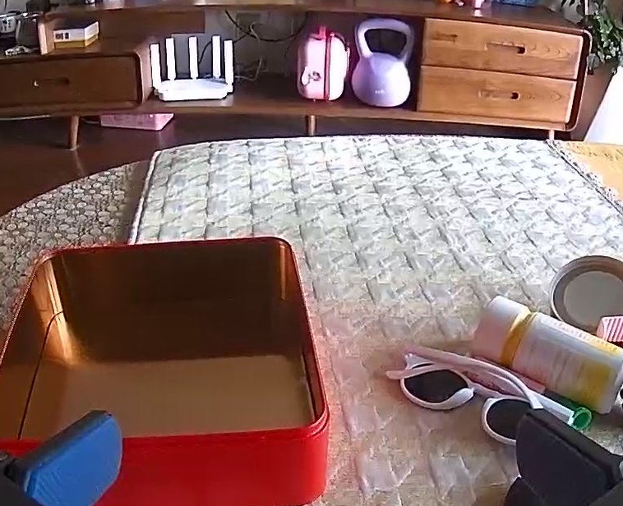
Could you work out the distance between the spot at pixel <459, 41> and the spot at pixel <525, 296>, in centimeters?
138.9
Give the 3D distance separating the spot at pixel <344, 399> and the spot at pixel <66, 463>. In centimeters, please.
29.4
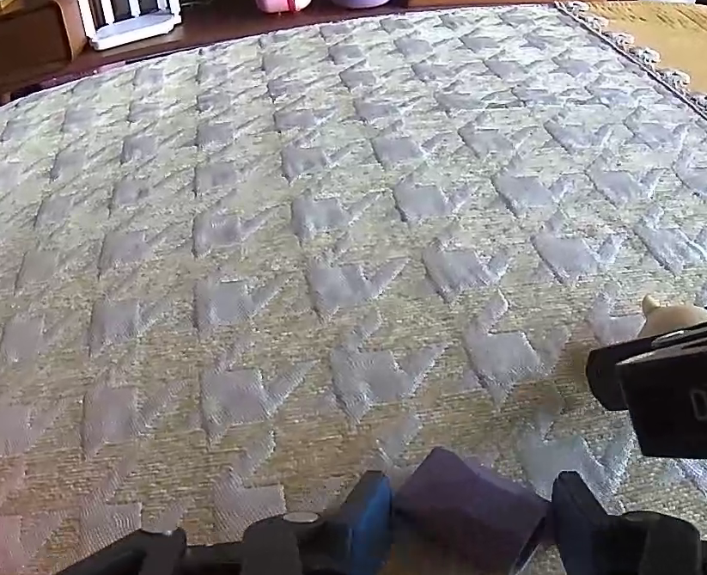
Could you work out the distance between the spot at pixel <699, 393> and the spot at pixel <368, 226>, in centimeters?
17.7
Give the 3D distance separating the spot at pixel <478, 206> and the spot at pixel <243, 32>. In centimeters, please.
133.8
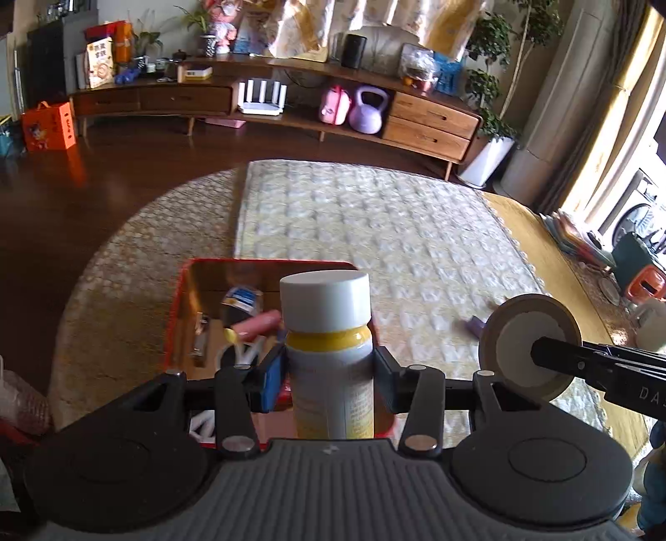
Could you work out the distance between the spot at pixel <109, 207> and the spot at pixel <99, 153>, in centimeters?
60.6
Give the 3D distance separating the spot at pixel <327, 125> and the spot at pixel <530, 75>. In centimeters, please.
131.0
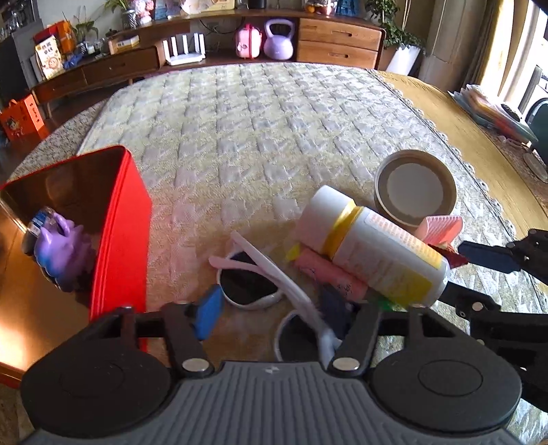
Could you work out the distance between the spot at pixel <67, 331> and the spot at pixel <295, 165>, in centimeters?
25.5
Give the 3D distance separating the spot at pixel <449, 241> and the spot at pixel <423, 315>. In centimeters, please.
12.1
